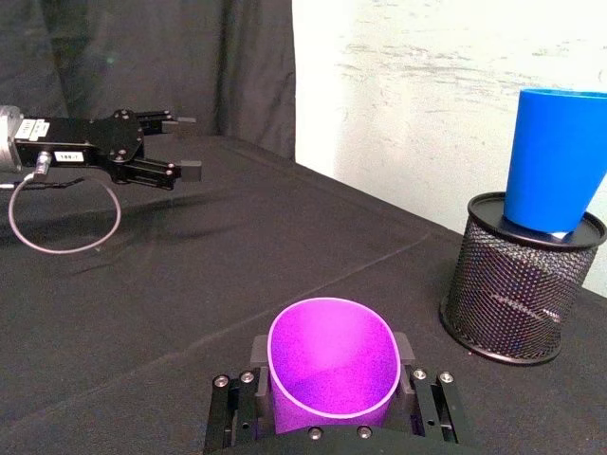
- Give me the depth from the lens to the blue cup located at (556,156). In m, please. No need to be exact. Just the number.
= 0.21
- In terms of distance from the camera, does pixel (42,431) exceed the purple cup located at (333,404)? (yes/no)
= yes
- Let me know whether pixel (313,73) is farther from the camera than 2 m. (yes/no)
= no
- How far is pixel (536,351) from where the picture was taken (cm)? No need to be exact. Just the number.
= 26
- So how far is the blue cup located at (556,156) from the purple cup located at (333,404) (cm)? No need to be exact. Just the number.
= 18
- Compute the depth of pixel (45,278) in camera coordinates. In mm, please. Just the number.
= 336
